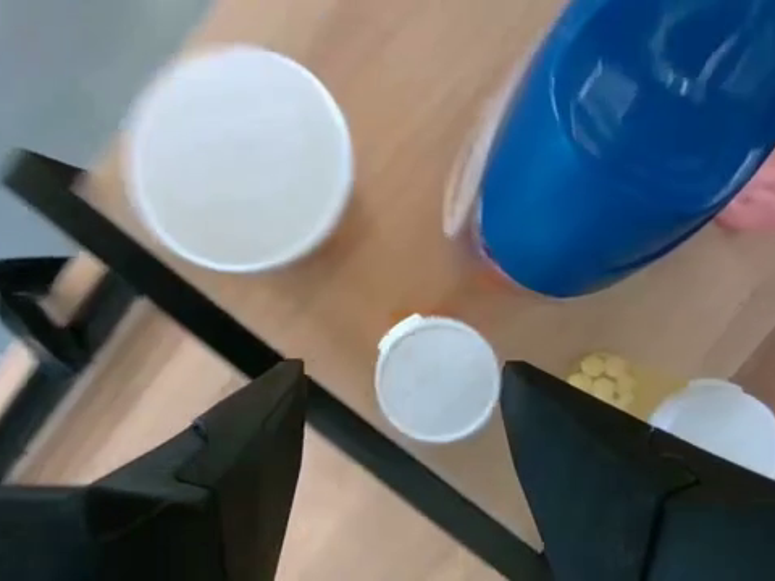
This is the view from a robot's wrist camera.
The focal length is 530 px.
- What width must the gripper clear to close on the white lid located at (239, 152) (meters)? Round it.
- Best guess: 0.04 m.
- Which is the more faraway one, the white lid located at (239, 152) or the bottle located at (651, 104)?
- Farther: the white lid
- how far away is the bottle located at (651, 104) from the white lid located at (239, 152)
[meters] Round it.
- I get 0.07 m.
